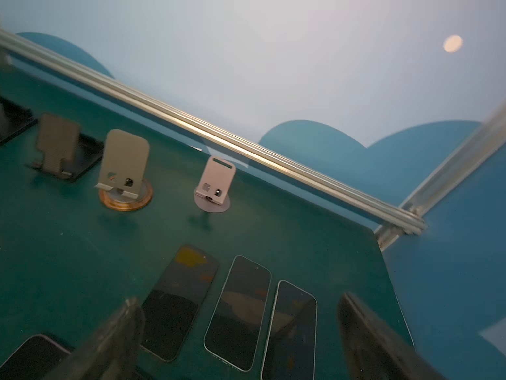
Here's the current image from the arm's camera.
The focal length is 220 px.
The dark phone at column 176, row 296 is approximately 7.1 cm in width.
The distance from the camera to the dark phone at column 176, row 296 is 32.2 cm.
